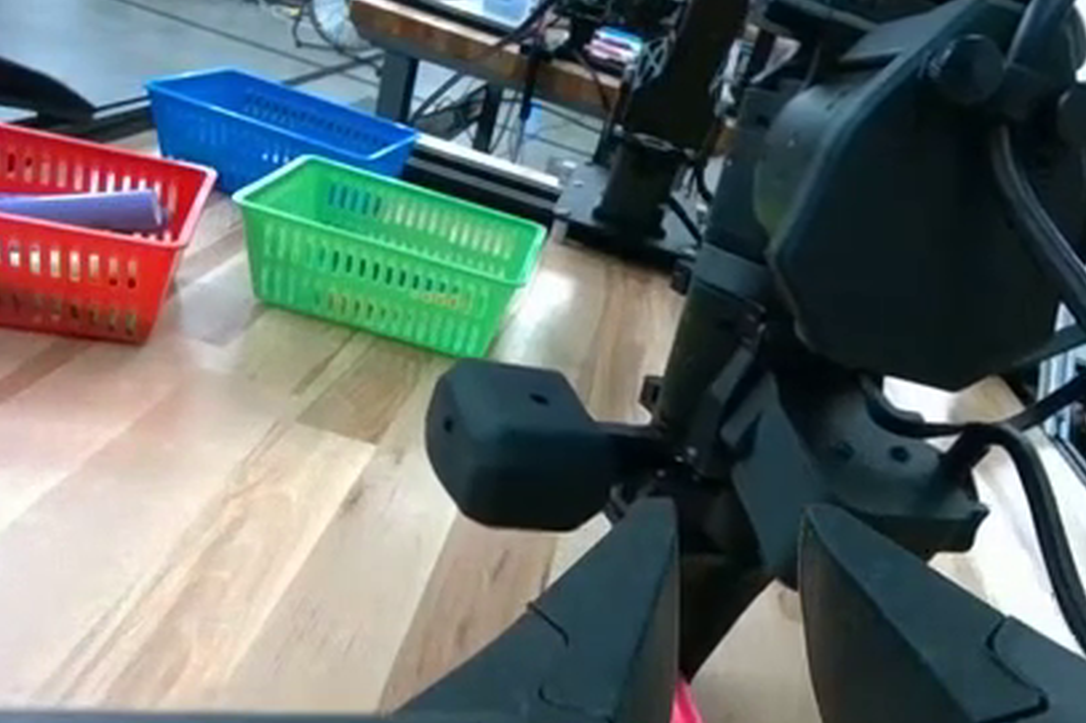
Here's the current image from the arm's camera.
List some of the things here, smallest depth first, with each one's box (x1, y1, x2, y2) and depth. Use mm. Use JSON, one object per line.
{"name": "green plastic basket", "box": [235, 157, 544, 357], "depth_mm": 439}
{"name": "blue plastic basket", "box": [147, 69, 416, 192], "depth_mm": 559}

